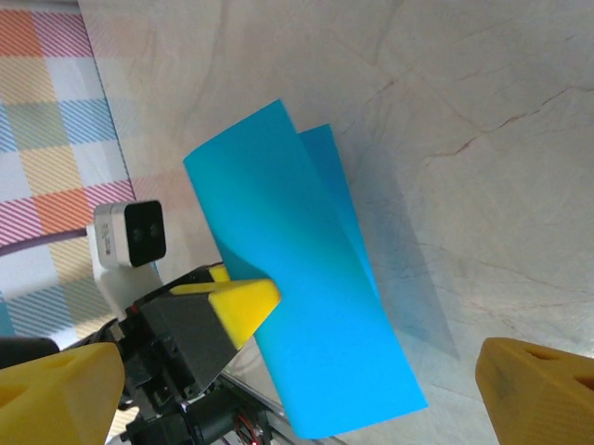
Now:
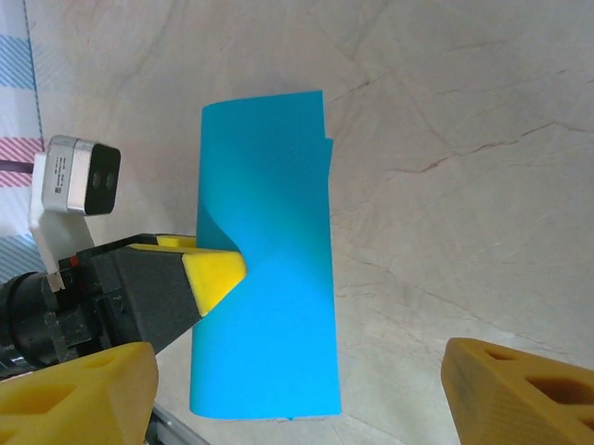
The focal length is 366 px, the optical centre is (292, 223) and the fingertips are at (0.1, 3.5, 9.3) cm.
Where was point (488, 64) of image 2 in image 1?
[498, 45]
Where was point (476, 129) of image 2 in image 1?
[498, 106]
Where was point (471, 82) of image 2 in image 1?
[485, 65]
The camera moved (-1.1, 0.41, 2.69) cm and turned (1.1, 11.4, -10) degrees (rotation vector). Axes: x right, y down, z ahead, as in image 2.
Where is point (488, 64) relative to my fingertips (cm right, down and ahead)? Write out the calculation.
Match in image 1: (498, 45)
Lens distortion: small
With the camera's turn undone = (498, 45) rotated by (-1.1, -11.4, 10) degrees = (433, 98)
Disparity in x = 433 − 488 = -55 px
Pixels from centre = 433 − 292 = 141 px
Depth = (focal length × move right − pixels from centre × move ahead) / disparity = (366 × (-1.1) − 141 × 2.69) / (-55) = (-402.6 − 379.29) / (-55) = -781.89 / (-55) = 14.2 cm
Right of the camera ≈ 7.7 cm
Down from the camera ≈ -6.3 cm
Offset = (right, down, depth) − fingertips = (7.7, -6.3, 14.2) − (0.1, 3.5, 9.3) = (7.6, -9.8, 4.9) cm
Between the fingers? no
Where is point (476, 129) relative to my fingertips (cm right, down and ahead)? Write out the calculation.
Match in image 1: (498, 106)
Lens distortion: small
With the camera's turn undone = (498, 106) rotated by (-1.1, -11.4, 10) degrees = (425, 152)
Disparity in x = 425 − 476 = -51 px
Pixels from centre = 425 − 292 = 133 px
Depth = (focal length × move right − pixels from centre × move ahead) / disparity = (366 × (-1.1) − 133 × 2.69) / (-51) = (-402.6 − 357.77) / (-51) = -760.37 / (-51) = 14.9 cm
Right of the camera = (x − centre x) × depth / focal length = (476 − 292) × 14.9 / 366 = 7.5 cm
Down from the camera = (y − centre y) × depth / focal length = (129 − 223) × 14.9 / 366 = -3.8 cm
Offset = (right, down, depth) − fingertips = (7.5, -3.8, 14.9) − (0.1, 3.5, 9.3) = (7.4, -7.3, 5.6) cm
Between the fingers? no
